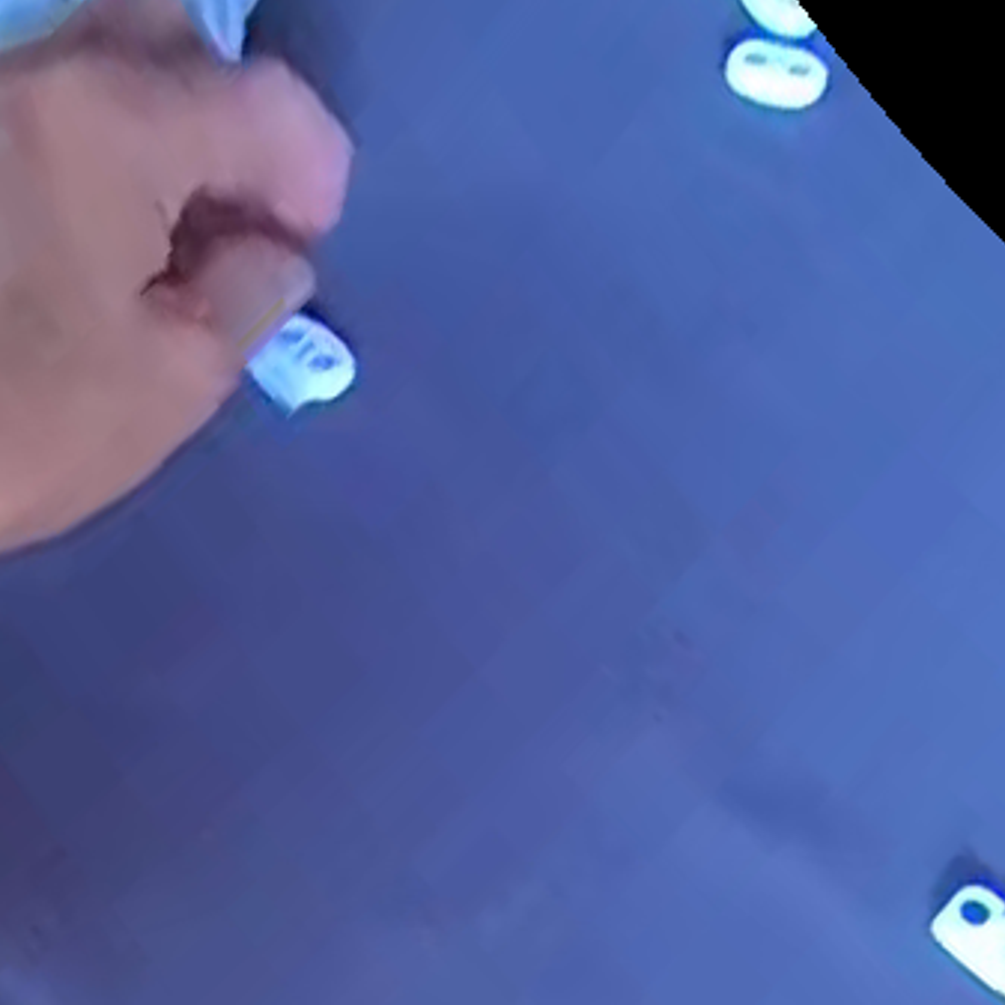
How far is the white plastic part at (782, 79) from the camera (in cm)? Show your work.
Endpoints: (723, 66), (827, 87)
Actual span ≈ 2.4 cm
Span in pixels = sqrt((827 - 723)^2 + (87 - 66)^2) = 106 px
Focal length ≈ 1690 px
Distance from the camera = focal length * actual span / span in pixels = 1690 * 2.4 / 106 = 38.3 cm
